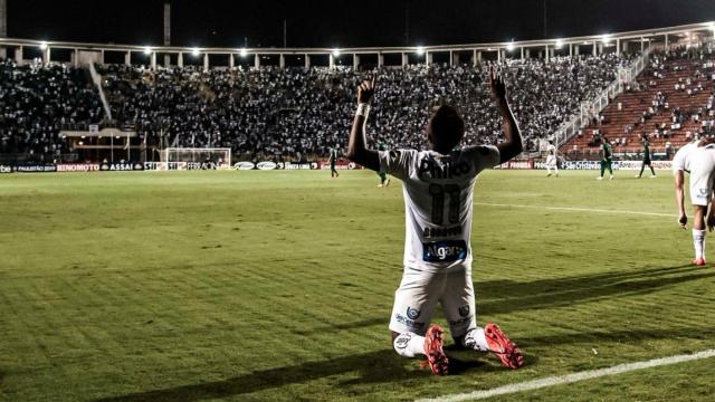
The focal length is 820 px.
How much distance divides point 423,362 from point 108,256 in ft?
25.5

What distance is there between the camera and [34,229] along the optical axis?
16.7 m

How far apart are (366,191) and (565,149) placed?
37425mm

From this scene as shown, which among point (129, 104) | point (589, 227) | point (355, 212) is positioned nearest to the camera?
point (589, 227)

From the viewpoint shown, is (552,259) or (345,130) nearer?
(552,259)

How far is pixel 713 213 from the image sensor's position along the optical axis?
36.6 ft

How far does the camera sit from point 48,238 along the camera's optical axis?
589 inches

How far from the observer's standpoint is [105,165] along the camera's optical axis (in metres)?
64.6

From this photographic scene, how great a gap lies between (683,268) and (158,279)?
685cm

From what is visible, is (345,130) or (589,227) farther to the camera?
(345,130)

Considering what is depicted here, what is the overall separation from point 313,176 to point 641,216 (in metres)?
30.2

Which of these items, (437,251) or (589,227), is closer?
(437,251)

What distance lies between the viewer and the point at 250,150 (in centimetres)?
7206

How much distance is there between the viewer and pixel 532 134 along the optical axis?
2682 inches

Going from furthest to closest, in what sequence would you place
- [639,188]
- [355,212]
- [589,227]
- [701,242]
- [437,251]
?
[639,188] → [355,212] → [589,227] → [701,242] → [437,251]

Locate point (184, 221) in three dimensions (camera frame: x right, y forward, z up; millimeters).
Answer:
(-3887, 18391, -465)

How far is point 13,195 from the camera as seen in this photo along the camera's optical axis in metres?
28.6

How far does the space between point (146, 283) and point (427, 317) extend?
16.4ft

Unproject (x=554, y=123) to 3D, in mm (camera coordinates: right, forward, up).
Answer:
(16615, 68812, 6542)

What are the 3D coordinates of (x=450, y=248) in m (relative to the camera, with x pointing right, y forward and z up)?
(0.65, 5.73, -0.33)

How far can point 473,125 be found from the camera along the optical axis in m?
71.5

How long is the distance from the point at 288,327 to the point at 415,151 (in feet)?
7.87

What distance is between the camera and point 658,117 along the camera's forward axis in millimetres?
63000
